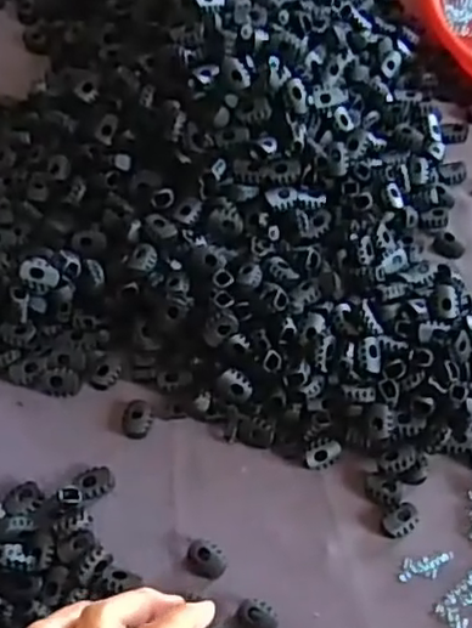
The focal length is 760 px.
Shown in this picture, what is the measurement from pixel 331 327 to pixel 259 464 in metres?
0.092

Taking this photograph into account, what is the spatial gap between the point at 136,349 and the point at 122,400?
3.3 centimetres

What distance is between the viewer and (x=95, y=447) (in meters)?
0.446

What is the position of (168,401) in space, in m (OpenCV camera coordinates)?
(-0.039, 0.053, 0.456)

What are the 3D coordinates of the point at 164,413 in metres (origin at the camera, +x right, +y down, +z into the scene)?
(-0.042, 0.060, 0.455)

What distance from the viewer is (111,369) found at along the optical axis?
470 mm

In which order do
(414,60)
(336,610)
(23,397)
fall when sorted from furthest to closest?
(414,60) > (23,397) > (336,610)

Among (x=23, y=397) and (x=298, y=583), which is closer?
(x=298, y=583)

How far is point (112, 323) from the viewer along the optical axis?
481mm

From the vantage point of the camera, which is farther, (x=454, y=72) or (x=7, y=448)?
(x=454, y=72)

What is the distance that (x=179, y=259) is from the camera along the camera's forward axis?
0.478 metres

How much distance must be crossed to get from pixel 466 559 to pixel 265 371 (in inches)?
6.06

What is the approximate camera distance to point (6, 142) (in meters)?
0.572

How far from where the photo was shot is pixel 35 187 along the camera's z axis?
0.546m

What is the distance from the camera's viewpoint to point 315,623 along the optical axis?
0.381 metres

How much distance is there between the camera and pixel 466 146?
1.850ft

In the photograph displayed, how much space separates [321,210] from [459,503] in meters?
0.208

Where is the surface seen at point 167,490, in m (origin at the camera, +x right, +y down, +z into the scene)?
(-0.039, 0.100, 0.427)

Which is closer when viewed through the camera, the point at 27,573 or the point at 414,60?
the point at 27,573

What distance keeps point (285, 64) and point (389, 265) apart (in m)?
0.149

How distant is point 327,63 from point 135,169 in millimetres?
149

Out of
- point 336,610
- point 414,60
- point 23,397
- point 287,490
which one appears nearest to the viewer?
point 336,610

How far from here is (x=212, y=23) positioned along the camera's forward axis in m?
0.516
